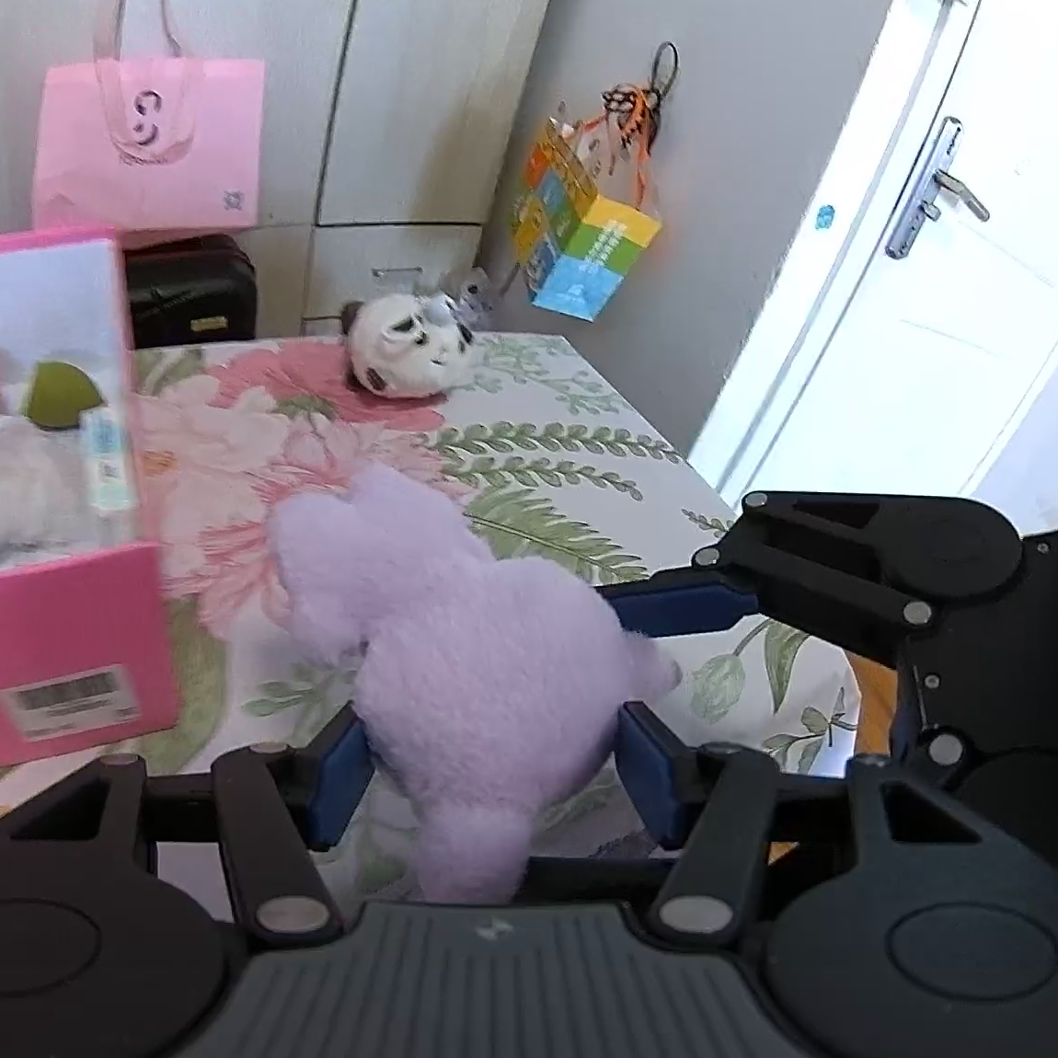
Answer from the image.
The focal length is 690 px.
What's the actual width across the small white plush @ x=413, y=347 (inches)? Answer in JSON. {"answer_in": 3.3}
Estimate depth: the small white plush @ x=413, y=347. Report lengths in inches. Answer in JSON. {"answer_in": 16.5}
Tell me which of the green sponge @ x=60, y=393 and the purple plush @ x=494, y=679 is more distant from the lens. Answer in JSON. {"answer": "green sponge"}
